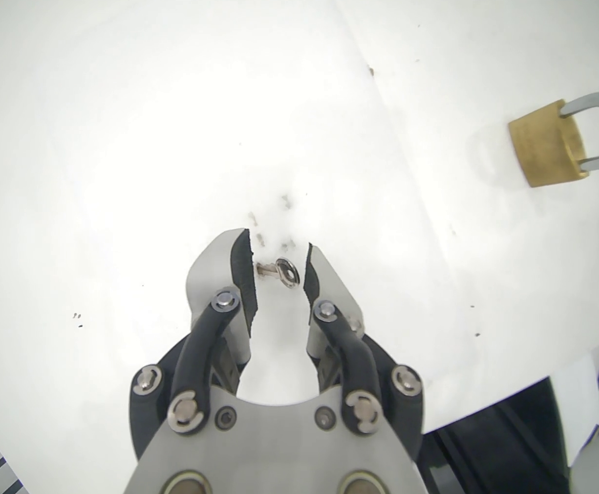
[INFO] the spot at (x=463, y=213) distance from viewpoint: 6.2 inches
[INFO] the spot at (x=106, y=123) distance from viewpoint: 5.7 inches
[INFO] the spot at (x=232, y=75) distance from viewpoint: 5.7 inches
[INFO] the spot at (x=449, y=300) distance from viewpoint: 6.3 inches
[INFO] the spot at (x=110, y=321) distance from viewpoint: 6.1 inches
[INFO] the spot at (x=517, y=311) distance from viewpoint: 6.4 inches
